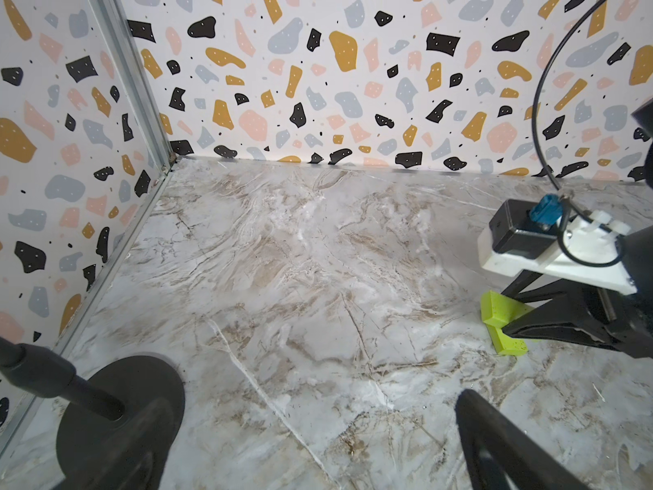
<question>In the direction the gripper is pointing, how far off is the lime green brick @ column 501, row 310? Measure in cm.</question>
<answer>15.4 centimetres.</answer>
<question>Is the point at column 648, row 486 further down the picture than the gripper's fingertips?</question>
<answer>Yes.</answer>
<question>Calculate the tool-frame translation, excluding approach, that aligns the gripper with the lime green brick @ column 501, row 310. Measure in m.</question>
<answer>Shift 0.192 metres to the right and 0.078 metres down.</answer>
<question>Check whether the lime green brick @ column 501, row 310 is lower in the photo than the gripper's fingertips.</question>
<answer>No.</answer>
